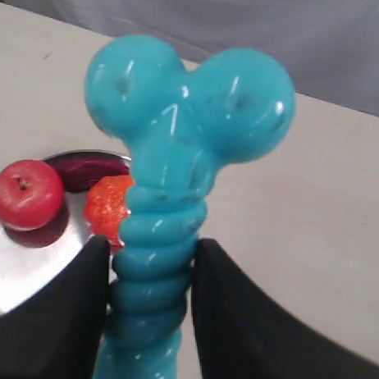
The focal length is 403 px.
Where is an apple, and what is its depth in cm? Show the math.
Pixel: (26, 194)
Opposite edges: (27, 160), (27, 230)
Span in the image = 230 − 160 = 70 px
Physical span ≈ 8.1 cm
Depth = focal length × physical span ÷ span in the image = 403 × 8.1 ÷ 70 = 46.6 cm
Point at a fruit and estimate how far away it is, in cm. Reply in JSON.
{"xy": [106, 207], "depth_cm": 45.7}
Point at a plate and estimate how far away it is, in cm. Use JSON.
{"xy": [18, 268], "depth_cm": 47.8}
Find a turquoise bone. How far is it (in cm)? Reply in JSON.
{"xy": [164, 214], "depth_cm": 11.0}
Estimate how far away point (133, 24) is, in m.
1.123
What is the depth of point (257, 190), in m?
0.549
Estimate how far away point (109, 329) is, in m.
0.112
